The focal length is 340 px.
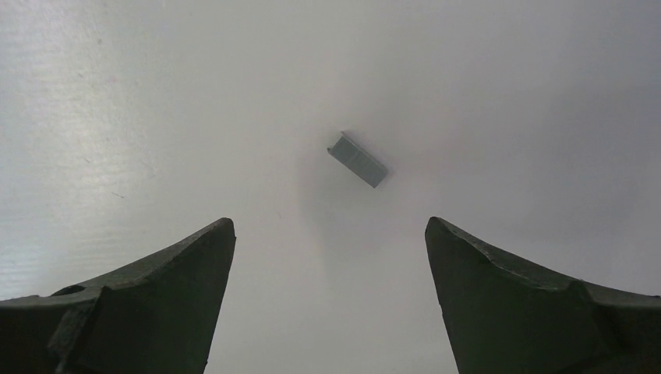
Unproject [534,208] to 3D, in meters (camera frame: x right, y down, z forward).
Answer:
(0.133, 0.014, 0.220)

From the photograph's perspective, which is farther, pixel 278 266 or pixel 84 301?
pixel 278 266

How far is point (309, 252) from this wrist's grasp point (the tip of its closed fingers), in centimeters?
7.0

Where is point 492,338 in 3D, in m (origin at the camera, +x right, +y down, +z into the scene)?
(0.043, 0.041, 0.089)

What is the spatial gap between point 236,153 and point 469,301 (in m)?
0.134

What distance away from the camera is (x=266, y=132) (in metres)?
0.179

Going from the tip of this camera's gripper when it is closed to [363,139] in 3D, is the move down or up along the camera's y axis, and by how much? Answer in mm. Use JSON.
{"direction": "up", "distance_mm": 44}

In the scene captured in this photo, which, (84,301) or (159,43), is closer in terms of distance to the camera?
(84,301)

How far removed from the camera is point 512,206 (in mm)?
217

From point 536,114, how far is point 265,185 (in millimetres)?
162

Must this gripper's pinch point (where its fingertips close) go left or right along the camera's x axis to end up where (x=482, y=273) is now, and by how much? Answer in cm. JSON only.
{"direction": "right", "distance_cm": 4.4}

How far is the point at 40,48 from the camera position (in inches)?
5.96

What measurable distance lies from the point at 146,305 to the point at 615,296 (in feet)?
0.336

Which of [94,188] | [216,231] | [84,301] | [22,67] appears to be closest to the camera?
[84,301]

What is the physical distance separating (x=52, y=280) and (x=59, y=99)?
0.114 metres

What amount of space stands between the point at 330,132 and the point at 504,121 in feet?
0.332

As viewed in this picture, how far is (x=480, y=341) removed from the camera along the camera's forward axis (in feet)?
0.316

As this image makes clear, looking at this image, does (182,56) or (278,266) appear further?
(278,266)

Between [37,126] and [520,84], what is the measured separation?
0.829 feet

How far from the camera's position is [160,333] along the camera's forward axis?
8.4cm

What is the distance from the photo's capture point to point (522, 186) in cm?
21.2

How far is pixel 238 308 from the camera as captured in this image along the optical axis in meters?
0.227

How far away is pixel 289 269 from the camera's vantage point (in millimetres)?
218

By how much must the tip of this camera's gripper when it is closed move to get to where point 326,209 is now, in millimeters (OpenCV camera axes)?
(-3, -4, 53)

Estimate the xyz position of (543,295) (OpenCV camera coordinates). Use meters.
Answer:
(0.044, 0.023, 0.069)

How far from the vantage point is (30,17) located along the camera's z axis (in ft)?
0.480

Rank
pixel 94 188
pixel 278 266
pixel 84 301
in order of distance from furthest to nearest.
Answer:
pixel 278 266 → pixel 94 188 → pixel 84 301
